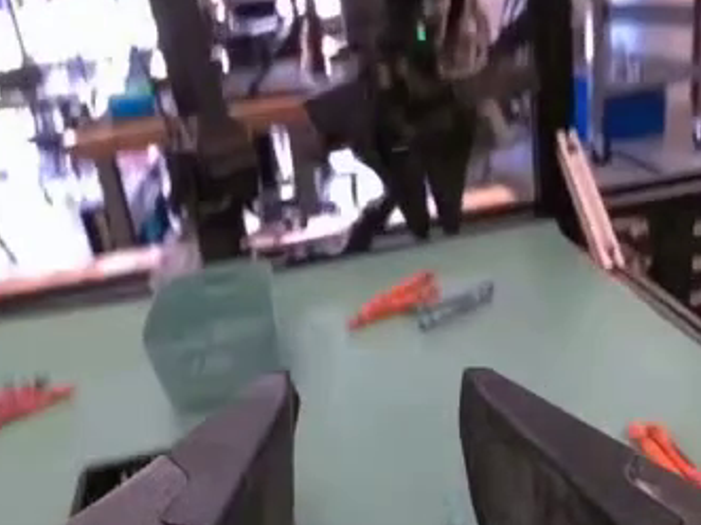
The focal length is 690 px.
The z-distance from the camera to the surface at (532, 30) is 66 centimetres.
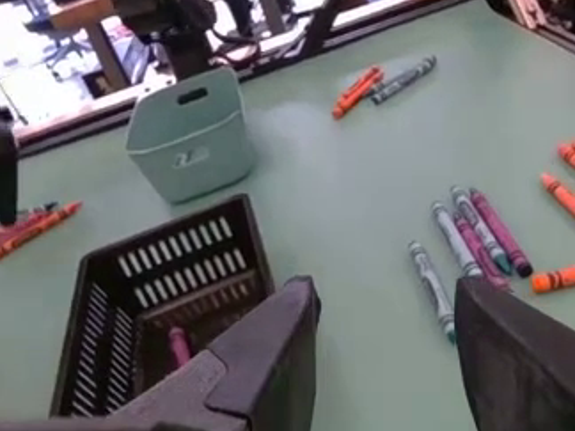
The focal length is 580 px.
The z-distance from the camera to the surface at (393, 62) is 60 centimetres.
